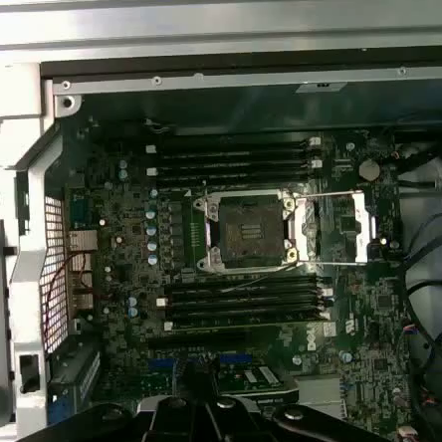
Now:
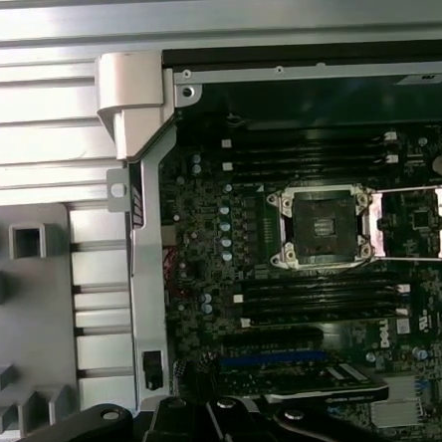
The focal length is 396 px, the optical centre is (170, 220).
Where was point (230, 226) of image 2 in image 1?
[156, 230]
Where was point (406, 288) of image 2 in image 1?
[329, 292]
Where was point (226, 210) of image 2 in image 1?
[152, 215]
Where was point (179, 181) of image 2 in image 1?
[107, 186]
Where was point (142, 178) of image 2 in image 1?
[29, 186]
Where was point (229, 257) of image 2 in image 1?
[154, 261]
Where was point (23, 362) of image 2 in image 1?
out of view
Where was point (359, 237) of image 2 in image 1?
[286, 241]
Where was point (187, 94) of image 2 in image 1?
[67, 104]
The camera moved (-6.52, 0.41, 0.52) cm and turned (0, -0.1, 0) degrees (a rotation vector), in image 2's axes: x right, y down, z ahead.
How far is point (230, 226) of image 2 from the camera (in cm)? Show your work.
In image 1: (156, 230)
Lens distortion: small
Without the rotation = (156, 230) rotated by (0, 0.1, 0) degrees = (157, 230)
Disparity in x = 157 − 230 = -73 px
Pixels from centre = 157 − 170 = -13 px
Depth = (focal length × move right − pixels from centre × move ahead) ÷ disparity = (396 × (-6.52) − (-13) × 0.52) ÷ (-73) = (-2581.92 − (-6.76)) ÷ (-73) = -2575.16 ÷ (-73) = 35.3 cm
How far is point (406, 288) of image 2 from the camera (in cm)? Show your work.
In image 1: (329, 292)
Lens distortion: small
Without the rotation = (329, 292) rotated by (0, 0.1, 0) degrees = (330, 292)
Disparity in x = 330 − 406 = -76 px
Pixels from centre = 330 − 170 = 160 px
Depth = (focal length × move right − pixels from centre × move ahead) ÷ disparity = (396 × (-6.52) − 160 × 0.52) ÷ (-76) = (-2581.92 − 83.2) ÷ (-76) = -2665.12 ÷ (-76) = 35.1 cm
